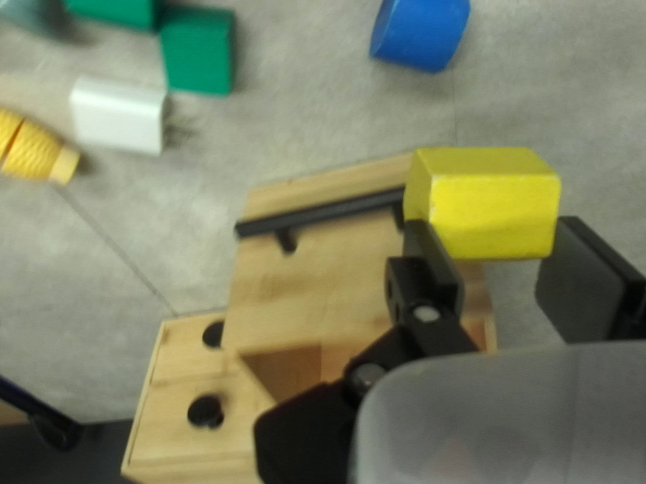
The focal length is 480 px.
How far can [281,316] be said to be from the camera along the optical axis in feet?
0.92

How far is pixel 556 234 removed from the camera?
0.15 metres

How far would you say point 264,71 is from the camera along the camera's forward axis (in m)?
0.30

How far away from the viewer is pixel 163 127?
30.8 cm

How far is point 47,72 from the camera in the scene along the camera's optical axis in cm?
29.9

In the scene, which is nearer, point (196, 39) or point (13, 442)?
point (196, 39)

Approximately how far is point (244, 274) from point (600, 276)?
0.22 meters

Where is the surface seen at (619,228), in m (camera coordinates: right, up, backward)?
(0.252, 0.011, -0.412)

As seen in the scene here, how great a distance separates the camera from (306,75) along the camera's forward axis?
30.0cm

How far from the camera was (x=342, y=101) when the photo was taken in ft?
1.03

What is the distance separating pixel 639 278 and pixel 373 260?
0.17m

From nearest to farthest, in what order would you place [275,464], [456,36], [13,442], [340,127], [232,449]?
1. [275,464]
2. [456,36]
3. [340,127]
4. [232,449]
5. [13,442]

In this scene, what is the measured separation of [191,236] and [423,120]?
22.3 cm

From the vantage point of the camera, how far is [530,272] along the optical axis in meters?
0.46

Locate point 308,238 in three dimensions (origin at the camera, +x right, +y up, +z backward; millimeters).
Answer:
(-9, 2, -314)

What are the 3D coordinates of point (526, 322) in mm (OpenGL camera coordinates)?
(222, -88, -527)

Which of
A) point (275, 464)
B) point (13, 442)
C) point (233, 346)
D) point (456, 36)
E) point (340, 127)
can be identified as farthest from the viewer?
point (13, 442)

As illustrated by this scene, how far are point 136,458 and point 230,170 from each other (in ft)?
0.90

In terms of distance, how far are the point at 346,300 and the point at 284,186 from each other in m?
0.12

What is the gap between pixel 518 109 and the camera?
32.0 centimetres

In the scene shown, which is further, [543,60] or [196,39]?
[543,60]

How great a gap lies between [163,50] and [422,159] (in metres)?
0.17

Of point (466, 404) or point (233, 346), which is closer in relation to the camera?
point (466, 404)
